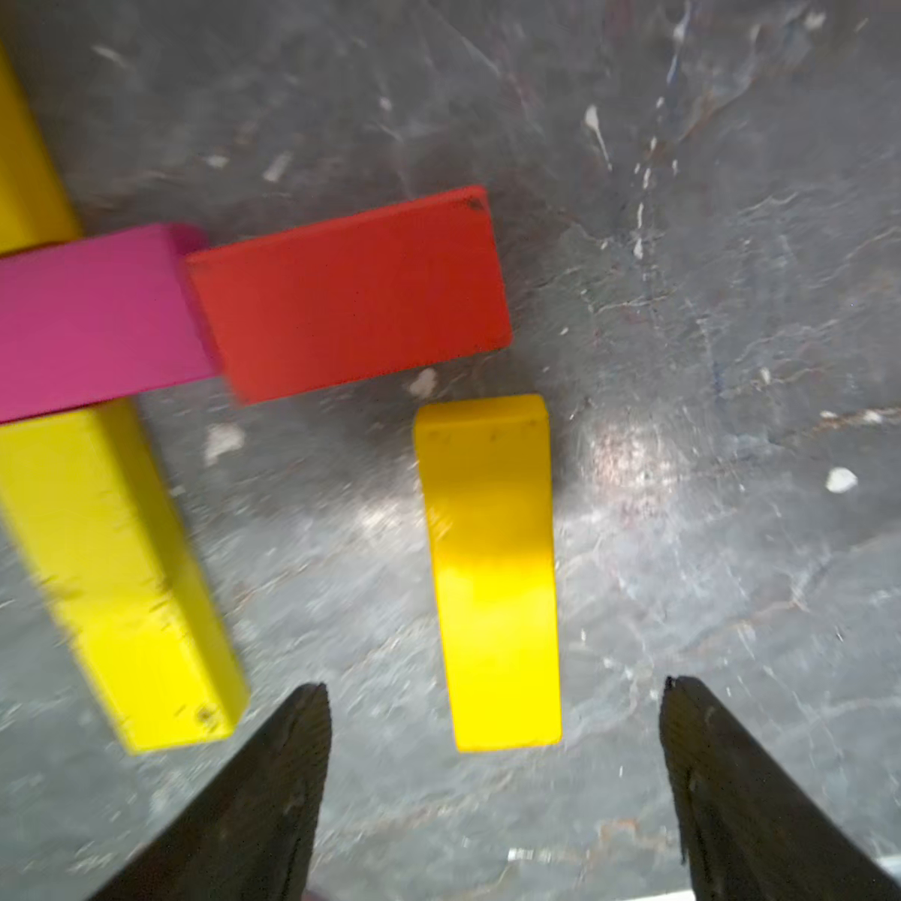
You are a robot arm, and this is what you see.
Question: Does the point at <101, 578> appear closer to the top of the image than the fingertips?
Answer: yes

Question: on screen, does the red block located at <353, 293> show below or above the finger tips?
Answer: above

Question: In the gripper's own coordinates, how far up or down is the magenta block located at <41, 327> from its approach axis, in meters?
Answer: 0.060 m up

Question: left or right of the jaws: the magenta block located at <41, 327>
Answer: left

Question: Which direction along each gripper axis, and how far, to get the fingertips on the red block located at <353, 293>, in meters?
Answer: 0.028 m left / 0.066 m up / 0.038 m forward

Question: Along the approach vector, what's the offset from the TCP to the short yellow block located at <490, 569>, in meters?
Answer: 0.032 m

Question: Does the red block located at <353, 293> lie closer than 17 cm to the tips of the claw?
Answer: yes

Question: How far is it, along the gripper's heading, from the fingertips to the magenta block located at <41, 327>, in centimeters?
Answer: 3.5 cm

